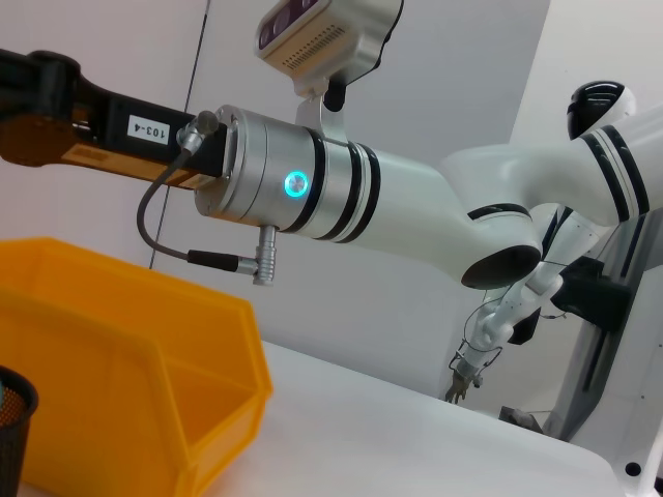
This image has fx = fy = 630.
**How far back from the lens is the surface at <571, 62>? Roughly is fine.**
2.43 metres

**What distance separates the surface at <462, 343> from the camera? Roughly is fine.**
2.03 metres

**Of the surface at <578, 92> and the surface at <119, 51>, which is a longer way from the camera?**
the surface at <578, 92>

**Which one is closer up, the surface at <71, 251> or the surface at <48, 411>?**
the surface at <48, 411>

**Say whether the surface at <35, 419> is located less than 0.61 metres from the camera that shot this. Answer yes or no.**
yes

